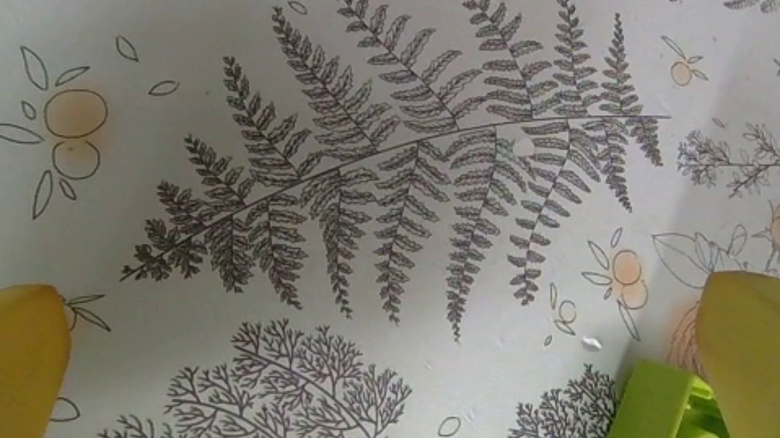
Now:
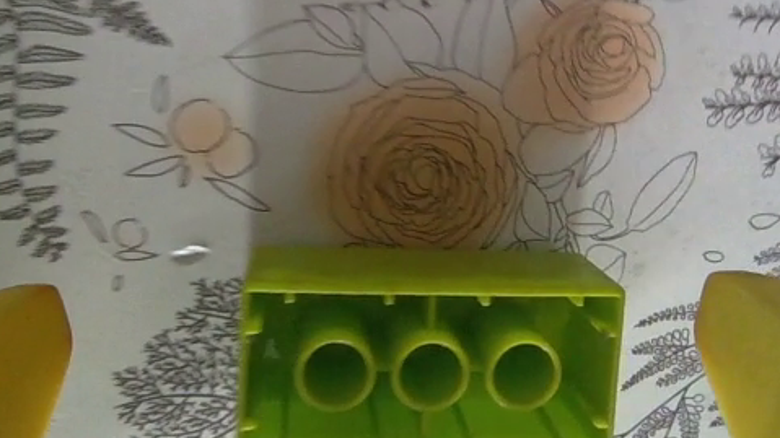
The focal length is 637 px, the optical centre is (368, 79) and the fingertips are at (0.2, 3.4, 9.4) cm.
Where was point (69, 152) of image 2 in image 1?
[560, 241]
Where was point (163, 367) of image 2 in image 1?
[546, 415]
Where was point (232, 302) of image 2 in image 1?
[599, 390]
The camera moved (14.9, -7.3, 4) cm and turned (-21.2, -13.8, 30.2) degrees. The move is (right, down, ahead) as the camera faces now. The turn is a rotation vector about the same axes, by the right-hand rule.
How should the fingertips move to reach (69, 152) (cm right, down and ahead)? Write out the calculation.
In image 1: (560, 241)
Lens distortion: small
Corrected for the turn = (560, 241) rotated by (21.2, 13.8, -30.2) degrees = (740, -161)
Parallax in x = 740 − 69 = 671 px
Pixels from centre = 740 − 368 = 372 px
Depth = (focal length × move right − pixels from centre × move ahead) / parallax = (637 × 14.9 − 372 × 4) / 671 = (9491.3 − 1488) / 671 = 8003.3 / 671 = 11.9 cm
Right of the camera = (x − centre x) × depth / focal length = (69 − 368) × 11.9 / 637 = -5.6 cm
Down from the camera = (y − centre y) × depth / focal length = (152 − 79) × 11.9 / 637 = 1.4 cm
Offset = (right, down, depth) − fingertips = (-5.6, 1.4, 11.9) − (0.2, 3.4, 9.4) = (-5.8, -2.0, 2.5) cm
Would closing now pinch that exact spot? no
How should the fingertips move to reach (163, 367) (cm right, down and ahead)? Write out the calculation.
In image 1: (546, 415)
Lens distortion: small
Corrected for the turn = (546, 415) rotated by (21.2, 13.8, -30.2) degrees = (791, 10)
Parallax in x = 791 − 163 = 628 px
Pixels from centre = 791 − 368 = 423 px
Depth = (focal length × move right − pixels from centre × move ahead) / parallax = (637 × 14.9 − 423 × 4) / 628 = (9491.3 − 1692) / 628 = 7799.3 / 628 = 12.4 cm
Right of the camera = (x − centre x) × depth / focal length = (163 − 368) × 12.4 / 637 = -4.0 cm
Down from the camera = (y − centre y) × depth / focal length = (367 − 79) × 12.4 / 637 = 5.6 cm
Offset = (right, down, depth) − fingertips = (-4.0, 5.6, 12.4) − (0.2, 3.4, 9.4) = (-4.2, 2.2, 3.0) cm
Would closing now pinch that exact spot? no
